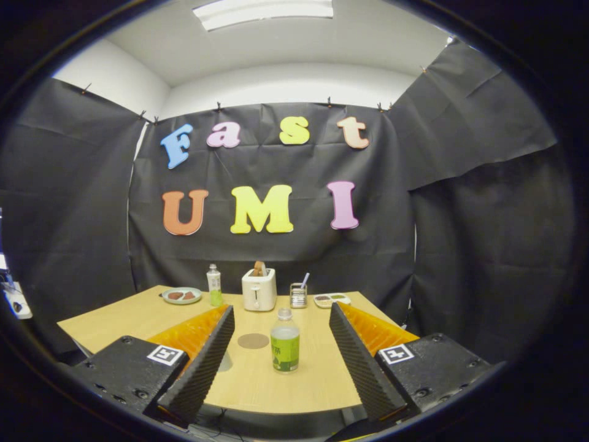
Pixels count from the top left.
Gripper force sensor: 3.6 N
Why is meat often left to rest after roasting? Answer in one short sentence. Resting helps the meat keep its juices when it is cut.
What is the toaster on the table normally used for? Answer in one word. Toasting
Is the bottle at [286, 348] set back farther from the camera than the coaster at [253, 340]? no
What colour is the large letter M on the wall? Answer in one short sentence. The letter M is yellow.
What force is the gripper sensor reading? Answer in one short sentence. The gripper force sensor reads 3.6 N.
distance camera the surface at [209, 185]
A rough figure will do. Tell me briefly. 105 centimetres or so.
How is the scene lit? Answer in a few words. Brightly, by a ceiling light
